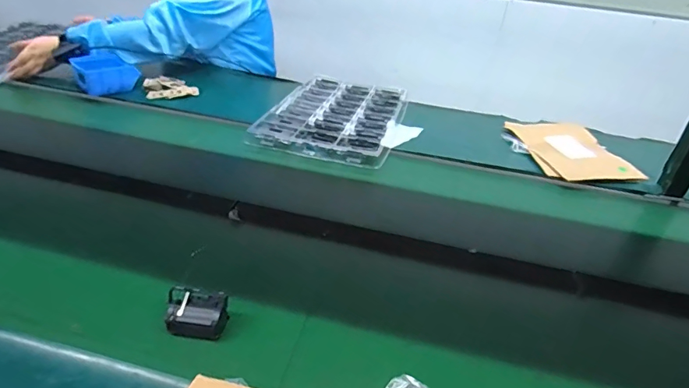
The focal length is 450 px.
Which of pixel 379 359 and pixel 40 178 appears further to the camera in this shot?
pixel 40 178

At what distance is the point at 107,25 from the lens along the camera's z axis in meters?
1.045

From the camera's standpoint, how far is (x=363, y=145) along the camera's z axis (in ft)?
3.142

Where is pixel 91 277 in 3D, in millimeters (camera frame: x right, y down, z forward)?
(-345, 114, 616)

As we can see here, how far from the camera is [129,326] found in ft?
1.787

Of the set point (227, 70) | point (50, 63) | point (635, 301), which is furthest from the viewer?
point (227, 70)

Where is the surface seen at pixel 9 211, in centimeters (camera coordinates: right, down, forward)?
(-56.4, 3.0, 76.0)

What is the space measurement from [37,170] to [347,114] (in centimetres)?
64.7

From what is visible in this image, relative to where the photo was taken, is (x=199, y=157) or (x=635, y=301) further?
(x=199, y=157)

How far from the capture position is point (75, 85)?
1.055m

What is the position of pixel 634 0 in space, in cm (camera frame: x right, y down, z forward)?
(13.8, -9.2, 21.5)

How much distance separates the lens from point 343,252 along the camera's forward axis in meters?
0.711

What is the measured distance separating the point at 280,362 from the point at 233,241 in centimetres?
26.9

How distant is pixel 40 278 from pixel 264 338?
0.309 metres

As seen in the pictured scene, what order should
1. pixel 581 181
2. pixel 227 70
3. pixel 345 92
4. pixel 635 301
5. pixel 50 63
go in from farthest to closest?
pixel 227 70 > pixel 345 92 > pixel 50 63 > pixel 581 181 > pixel 635 301

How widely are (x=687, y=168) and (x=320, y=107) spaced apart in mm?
769

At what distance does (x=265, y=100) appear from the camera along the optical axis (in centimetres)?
127.3

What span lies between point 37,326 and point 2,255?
0.153m

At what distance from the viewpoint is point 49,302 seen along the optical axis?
555mm

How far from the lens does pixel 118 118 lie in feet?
3.430

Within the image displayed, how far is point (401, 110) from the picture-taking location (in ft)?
3.788

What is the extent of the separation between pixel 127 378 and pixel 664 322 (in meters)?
0.694

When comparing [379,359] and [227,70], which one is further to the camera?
[227,70]
